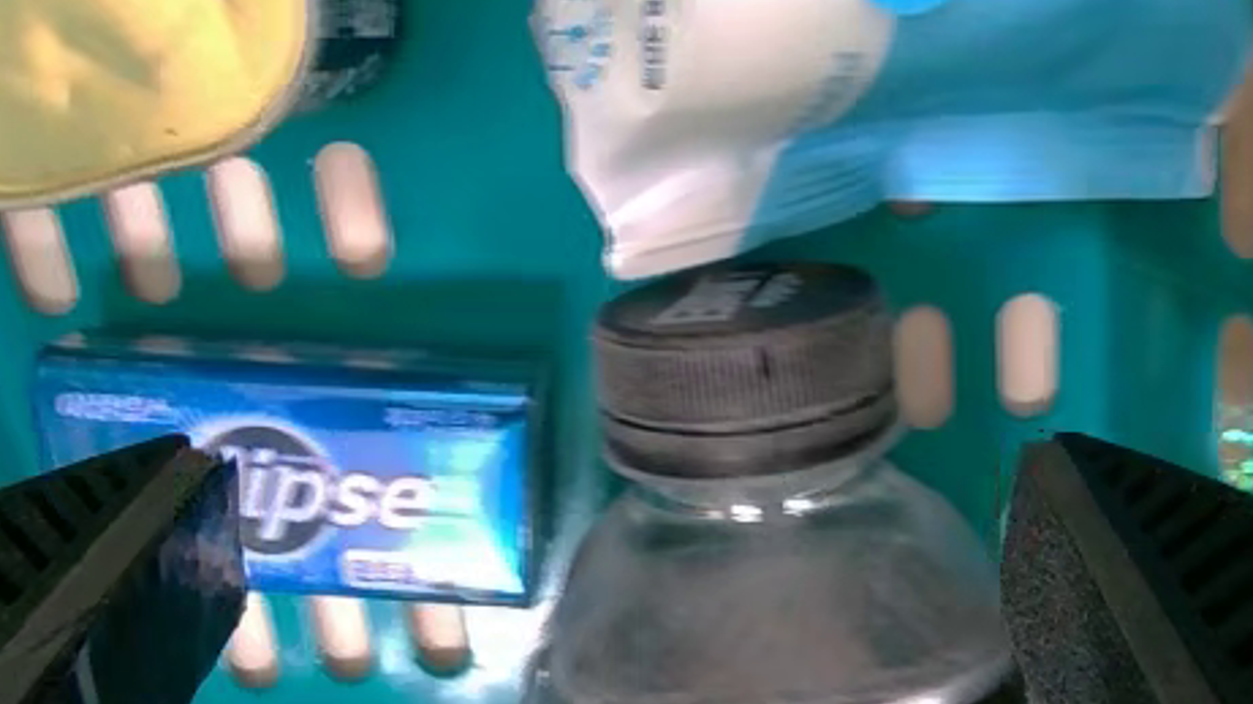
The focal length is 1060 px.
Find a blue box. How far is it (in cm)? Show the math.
Location: (390, 463)
Opposite edges: (278, 591), (290, 344)
Size in the image = sqrt((290 - 278)^2 + (591 - 344)^2) = 247 px
Physical size: about 3.9 cm
Depth = focal length * physical size / size in the image = 1060 * 3.9 / 247 = 16.7 cm
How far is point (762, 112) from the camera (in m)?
0.126
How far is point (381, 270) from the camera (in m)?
0.175
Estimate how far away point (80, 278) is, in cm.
17.5
